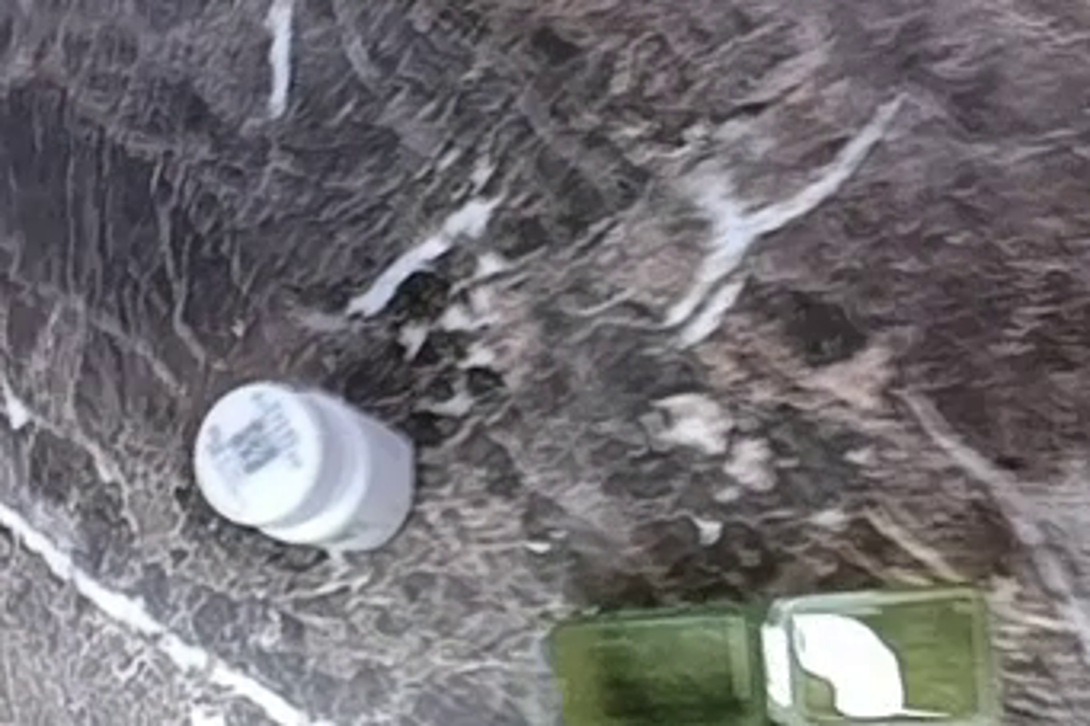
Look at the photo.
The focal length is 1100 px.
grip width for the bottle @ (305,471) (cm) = 3
